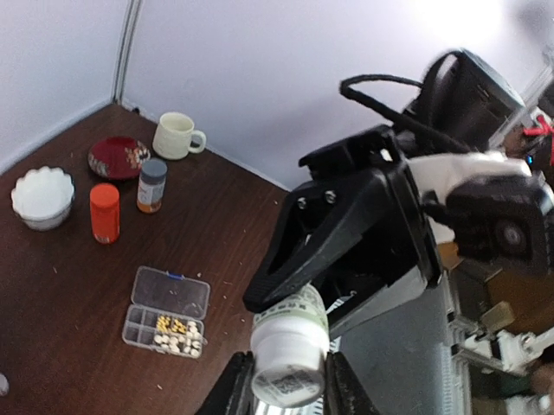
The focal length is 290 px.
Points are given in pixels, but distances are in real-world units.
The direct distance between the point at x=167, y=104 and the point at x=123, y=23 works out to 29.2 centimetres.
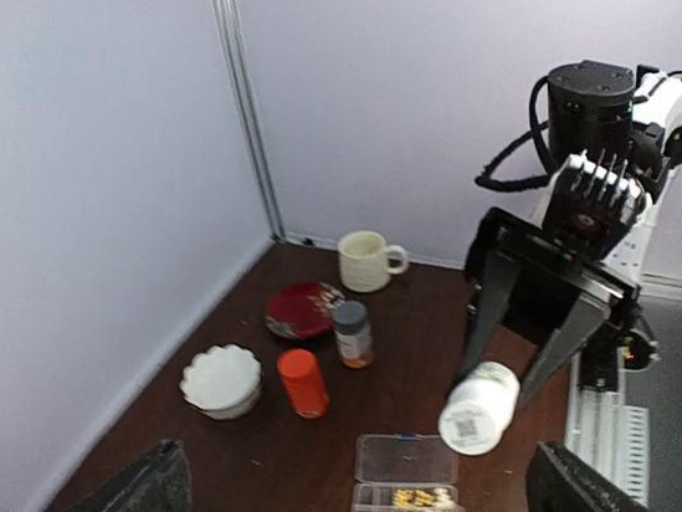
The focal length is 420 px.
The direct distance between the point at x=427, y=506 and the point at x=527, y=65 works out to 68.9 centimetres.
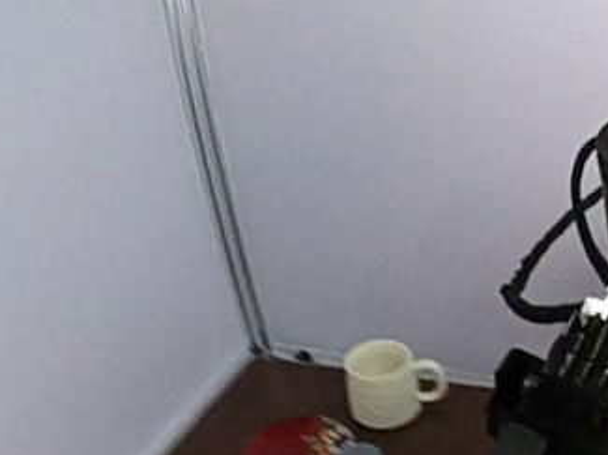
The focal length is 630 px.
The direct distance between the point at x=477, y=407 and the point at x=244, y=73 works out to 58.8 centimetres.
